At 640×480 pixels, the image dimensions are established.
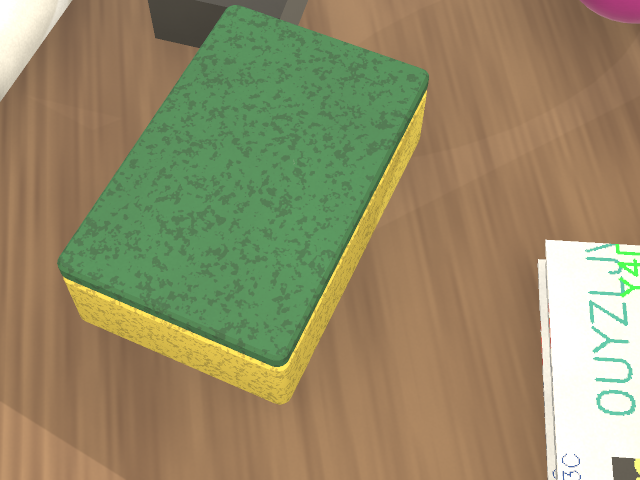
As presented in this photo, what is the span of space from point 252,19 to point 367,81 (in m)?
0.042

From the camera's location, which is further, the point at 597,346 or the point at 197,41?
the point at 197,41

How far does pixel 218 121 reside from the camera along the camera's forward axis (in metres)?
0.287

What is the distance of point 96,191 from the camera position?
314mm

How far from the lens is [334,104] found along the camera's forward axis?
291 mm

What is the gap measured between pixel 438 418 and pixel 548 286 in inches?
1.91

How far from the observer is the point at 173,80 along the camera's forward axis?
0.337 m

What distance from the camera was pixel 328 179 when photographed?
277 mm

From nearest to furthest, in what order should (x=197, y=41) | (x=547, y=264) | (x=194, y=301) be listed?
(x=194, y=301), (x=547, y=264), (x=197, y=41)

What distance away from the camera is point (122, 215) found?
27.1 centimetres

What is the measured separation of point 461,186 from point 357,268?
1.75 inches

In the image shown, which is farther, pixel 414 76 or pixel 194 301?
pixel 414 76

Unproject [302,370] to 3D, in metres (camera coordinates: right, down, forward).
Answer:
(-0.005, 0.036, 0.278)

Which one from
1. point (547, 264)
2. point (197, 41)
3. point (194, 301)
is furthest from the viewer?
point (197, 41)

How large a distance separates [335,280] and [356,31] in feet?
0.365

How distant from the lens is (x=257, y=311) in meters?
0.257

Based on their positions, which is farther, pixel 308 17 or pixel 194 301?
pixel 308 17

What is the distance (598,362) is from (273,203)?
0.098 m

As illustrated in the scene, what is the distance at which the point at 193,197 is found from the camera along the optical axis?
0.899 feet

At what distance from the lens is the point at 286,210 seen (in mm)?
272

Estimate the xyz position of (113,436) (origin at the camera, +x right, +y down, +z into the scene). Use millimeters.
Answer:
(-56, 53, 274)

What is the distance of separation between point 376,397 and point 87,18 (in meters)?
0.171

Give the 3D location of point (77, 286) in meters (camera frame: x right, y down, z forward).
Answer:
(-0.065, 0.012, 0.269)
